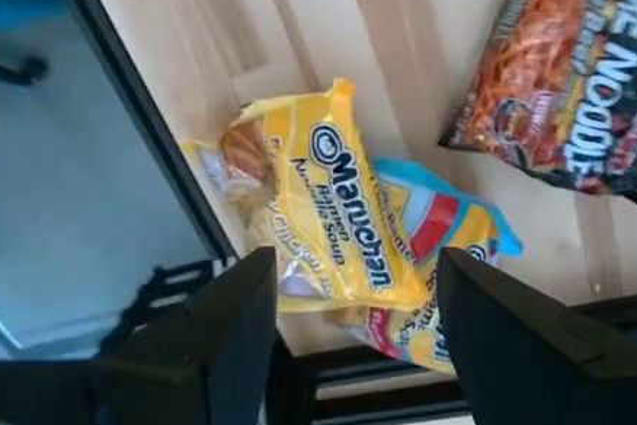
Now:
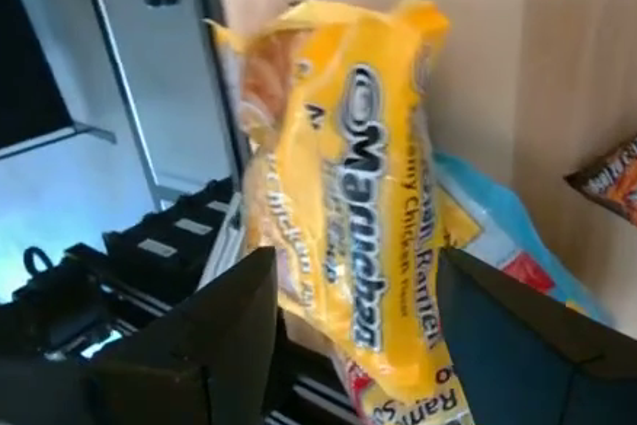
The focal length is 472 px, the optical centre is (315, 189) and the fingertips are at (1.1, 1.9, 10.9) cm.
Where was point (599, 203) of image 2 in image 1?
[461, 148]
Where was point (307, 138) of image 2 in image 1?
[298, 180]
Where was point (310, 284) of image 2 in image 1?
[326, 276]
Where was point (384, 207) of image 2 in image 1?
[366, 195]
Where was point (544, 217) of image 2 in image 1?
[438, 168]
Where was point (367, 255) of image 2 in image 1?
[366, 227]
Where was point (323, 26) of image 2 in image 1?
[270, 112]
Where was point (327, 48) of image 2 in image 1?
[283, 124]
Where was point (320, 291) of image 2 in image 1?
[336, 275]
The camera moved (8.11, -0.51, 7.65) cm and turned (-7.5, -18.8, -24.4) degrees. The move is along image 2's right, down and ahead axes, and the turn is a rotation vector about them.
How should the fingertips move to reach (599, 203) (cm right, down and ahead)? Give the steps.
Match in image 1: (461, 148)
Lens distortion: small
Corrected for the turn = (461, 148) rotated by (7.5, 18.8, 24.4) degrees = (676, 187)
Shift in x = 676 - 599 = 77 px
Pixels from centre = 676 - 315 = 361 px
Depth = (focal length * move right - pixels from centre * move ahead) / shift = (472 * 8.11 - 361 * 7.65) / 77 = (3827.92 - 2761.65) / 77 = 1066.27 / 77 = 13.8 cm
Right of the camera = (x - centre x) * depth / focal length = (599 - 315) * 13.8 / 472 = 8.3 cm
Down from the camera = (y - centre y) * depth / focal length = (203 - 189) * 13.8 / 472 = 0.4 cm
Offset = (right, down, depth) - fingertips = (8.3, 0.4, 13.8) - (1.1, 1.9, 10.9) = (7.2, -1.5, 2.9) cm
Is that point where the fingertips would close? no
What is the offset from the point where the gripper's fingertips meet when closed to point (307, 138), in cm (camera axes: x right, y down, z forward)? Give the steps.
Match in image 1: (298, 180)
Lens distortion: small
Corrected for the turn = (298, 180) rotated by (7.5, 18.8, 24.4) degrees = (472, 145)
Shift in x = 472 - 307 = 165 px
Pixels from centre = 472 - 315 = 157 px
Depth = (focal length * move right - pixels from centre * move ahead) / shift = (472 * 8.11 - 157 * 7.65) / 165 = (3827.92 - 1201.05) / 165 = 2626.87 / 165 = 15.9 cm
Right of the camera = (x - centre x) * depth / focal length = (307 - 315) * 15.9 / 472 = -0.3 cm
Down from the camera = (y - centre y) * depth / focal length = (138 - 189) * 15.9 / 472 = -1.7 cm
Offset = (right, down, depth) - fingertips = (-0.3, -1.7, 15.9) - (1.1, 1.9, 10.9) = (-1.4, -3.6, 5.0) cm
Is that point where the fingertips would close? no
